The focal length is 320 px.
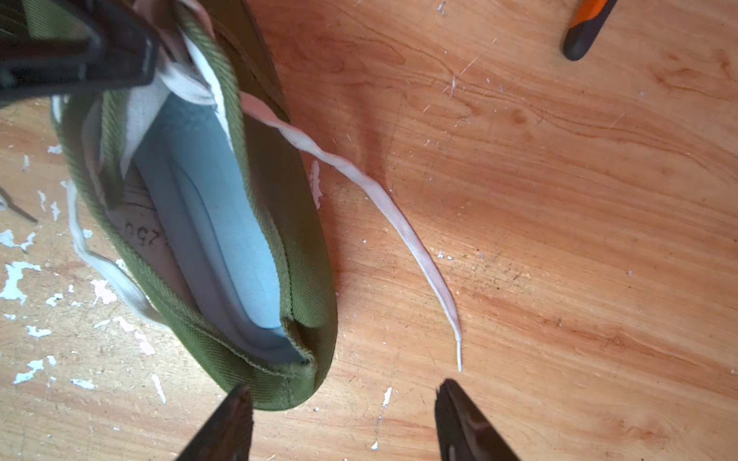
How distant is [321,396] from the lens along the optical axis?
0.214m

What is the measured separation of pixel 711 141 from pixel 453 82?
181 millimetres

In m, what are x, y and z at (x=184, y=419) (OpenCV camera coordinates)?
(-0.121, 0.115, 0.204)

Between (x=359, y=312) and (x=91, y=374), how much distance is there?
17.4 cm

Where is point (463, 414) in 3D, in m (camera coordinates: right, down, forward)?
(0.023, 0.042, 0.083)

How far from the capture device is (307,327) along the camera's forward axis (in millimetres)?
155

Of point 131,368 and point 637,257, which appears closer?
point 131,368

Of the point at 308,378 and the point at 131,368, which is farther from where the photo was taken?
the point at 131,368

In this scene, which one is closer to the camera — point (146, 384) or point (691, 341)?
point (146, 384)

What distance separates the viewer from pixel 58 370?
7.46 inches

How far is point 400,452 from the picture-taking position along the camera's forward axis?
226mm

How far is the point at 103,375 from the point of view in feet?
0.635

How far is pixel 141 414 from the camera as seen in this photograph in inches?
7.86

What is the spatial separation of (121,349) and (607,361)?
32.5 cm

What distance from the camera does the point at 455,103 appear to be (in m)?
0.203

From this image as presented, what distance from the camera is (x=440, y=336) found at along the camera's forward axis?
0.721 ft

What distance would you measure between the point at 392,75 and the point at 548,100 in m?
0.102

